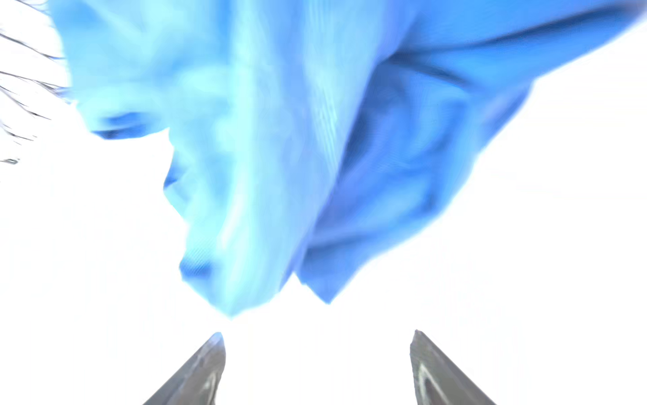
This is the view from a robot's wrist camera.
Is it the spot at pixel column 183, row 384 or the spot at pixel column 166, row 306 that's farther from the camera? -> spot at pixel column 166, row 306
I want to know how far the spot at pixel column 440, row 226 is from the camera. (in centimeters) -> 14.7
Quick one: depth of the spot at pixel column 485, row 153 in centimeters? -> 14.6
